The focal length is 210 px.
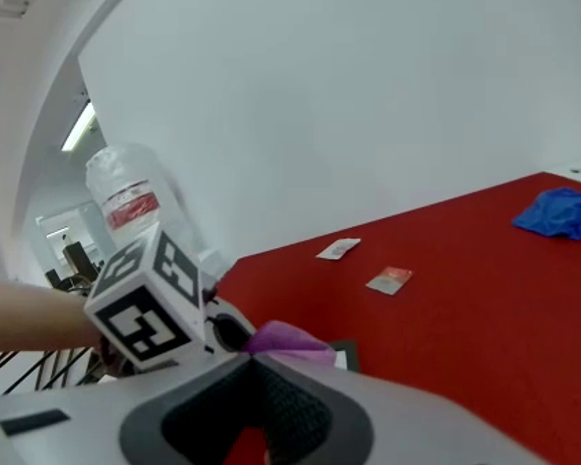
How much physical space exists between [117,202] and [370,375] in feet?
2.372

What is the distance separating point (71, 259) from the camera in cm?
113.1

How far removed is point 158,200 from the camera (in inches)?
22.41

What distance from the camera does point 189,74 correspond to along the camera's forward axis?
1.930 ft

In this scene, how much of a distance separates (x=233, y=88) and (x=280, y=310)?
2.226ft

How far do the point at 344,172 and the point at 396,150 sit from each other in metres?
0.169

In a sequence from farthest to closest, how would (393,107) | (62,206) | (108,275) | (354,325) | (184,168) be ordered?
1. (62,206)
2. (184,168)
3. (393,107)
4. (354,325)
5. (108,275)

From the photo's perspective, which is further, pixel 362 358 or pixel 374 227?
pixel 374 227

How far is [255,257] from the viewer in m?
0.750

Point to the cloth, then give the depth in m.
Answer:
(287, 339), 0.209 m

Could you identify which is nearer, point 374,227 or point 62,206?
point 374,227

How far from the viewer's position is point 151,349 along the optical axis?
11.0cm

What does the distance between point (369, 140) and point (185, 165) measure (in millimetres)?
633

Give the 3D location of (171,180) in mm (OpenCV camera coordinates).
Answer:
(-464, -219, 731)

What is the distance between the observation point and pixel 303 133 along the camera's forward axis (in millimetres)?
616

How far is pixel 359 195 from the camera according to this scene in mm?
649

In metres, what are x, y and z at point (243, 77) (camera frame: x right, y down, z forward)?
(-0.130, -0.502, 0.579)

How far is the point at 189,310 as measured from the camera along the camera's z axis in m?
0.124
